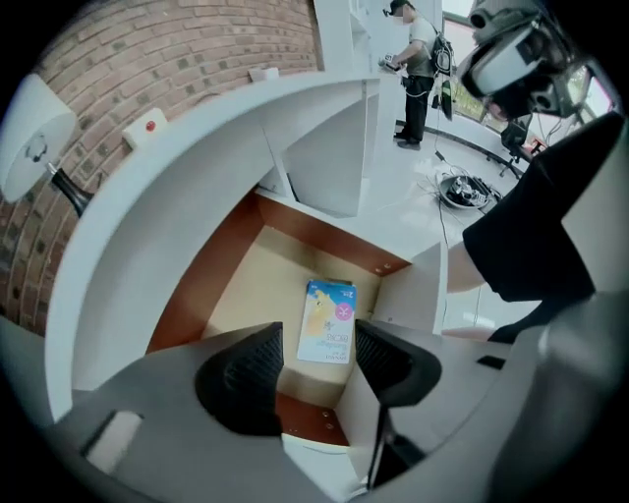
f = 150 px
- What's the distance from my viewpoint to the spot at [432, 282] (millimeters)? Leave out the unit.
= 139
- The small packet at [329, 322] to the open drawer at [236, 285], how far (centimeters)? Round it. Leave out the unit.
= 18
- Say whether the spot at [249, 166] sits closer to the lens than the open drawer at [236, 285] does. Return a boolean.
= True
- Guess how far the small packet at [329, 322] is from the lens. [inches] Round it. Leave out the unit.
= 9
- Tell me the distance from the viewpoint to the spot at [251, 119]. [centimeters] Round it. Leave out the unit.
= 11
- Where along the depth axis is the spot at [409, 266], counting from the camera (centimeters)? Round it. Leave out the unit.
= 20
